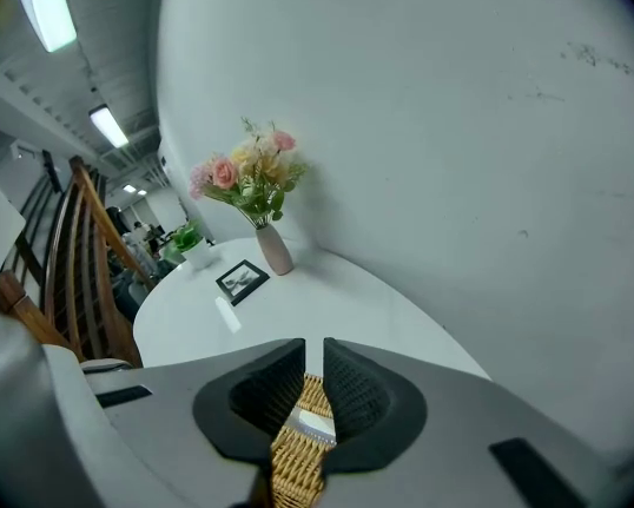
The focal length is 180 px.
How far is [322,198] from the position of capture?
14.40 inches

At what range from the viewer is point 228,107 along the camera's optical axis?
1.324 feet

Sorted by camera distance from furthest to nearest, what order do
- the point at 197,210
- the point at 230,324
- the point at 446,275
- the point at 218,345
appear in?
the point at 197,210
the point at 230,324
the point at 218,345
the point at 446,275

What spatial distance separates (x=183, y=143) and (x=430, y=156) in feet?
5.057

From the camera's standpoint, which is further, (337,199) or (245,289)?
(245,289)

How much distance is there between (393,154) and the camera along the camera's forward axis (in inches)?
8.43

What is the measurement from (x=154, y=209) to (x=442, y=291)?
17.280 ft

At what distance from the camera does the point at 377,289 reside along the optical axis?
319 mm

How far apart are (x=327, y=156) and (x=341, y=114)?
76mm

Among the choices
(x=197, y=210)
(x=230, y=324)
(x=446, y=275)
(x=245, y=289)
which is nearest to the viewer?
(x=446, y=275)

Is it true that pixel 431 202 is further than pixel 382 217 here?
No

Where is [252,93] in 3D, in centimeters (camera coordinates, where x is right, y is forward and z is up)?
(-14.4, 31.0, 36.5)

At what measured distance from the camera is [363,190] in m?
0.283

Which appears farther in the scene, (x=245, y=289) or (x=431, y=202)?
(x=245, y=289)

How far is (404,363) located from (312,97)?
0.352m

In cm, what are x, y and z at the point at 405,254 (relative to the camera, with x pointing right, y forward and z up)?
(15.4, 29.0, 0.0)

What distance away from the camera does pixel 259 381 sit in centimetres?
6.5

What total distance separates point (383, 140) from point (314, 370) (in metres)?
0.337

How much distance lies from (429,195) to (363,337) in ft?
0.737

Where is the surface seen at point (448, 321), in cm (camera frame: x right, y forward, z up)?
(25.1, 28.5, -12.8)

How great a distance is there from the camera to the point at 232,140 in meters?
0.482

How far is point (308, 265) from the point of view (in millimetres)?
446

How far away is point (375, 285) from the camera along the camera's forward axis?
1.076 feet
